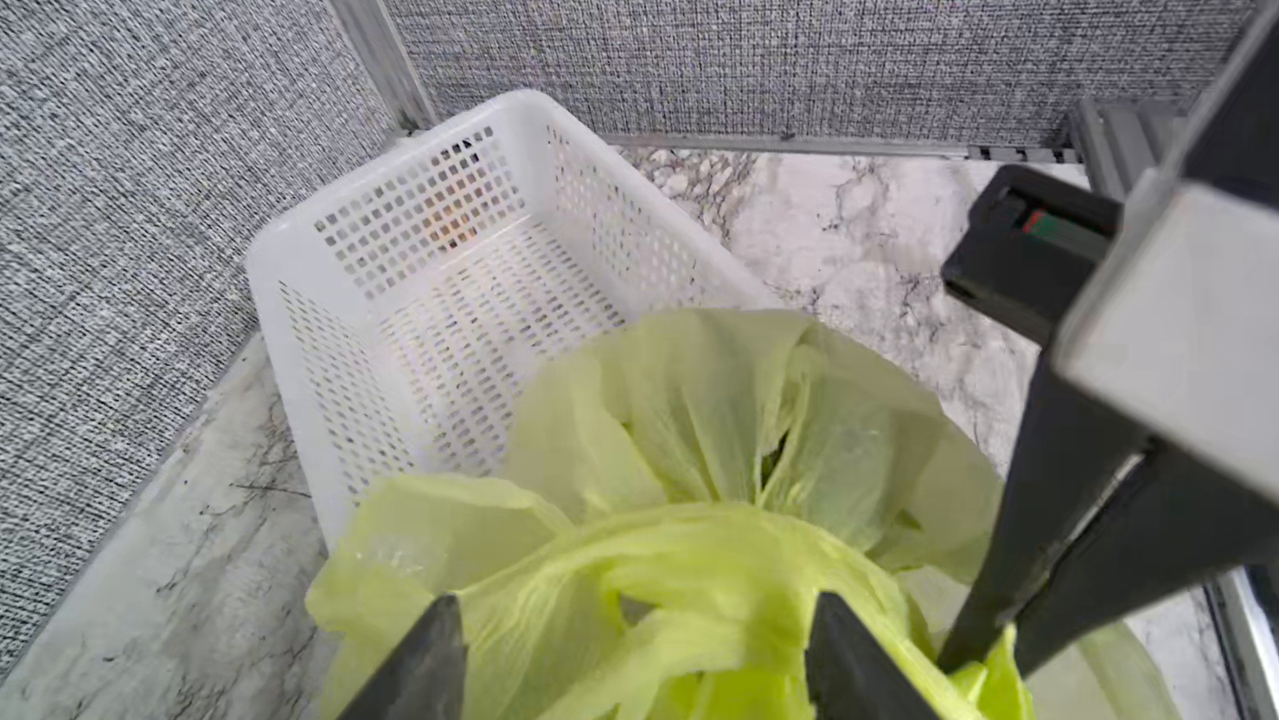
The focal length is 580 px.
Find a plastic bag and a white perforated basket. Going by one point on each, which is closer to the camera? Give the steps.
Plastic bag: pixel (736, 466), depth ≈ 16.8 cm
White perforated basket: pixel (499, 242), depth ≈ 52.9 cm
Compare the depths: 16.8 < 52.9
Answer: plastic bag
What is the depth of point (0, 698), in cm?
36.0
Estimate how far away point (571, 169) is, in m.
0.47
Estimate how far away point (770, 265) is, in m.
0.47
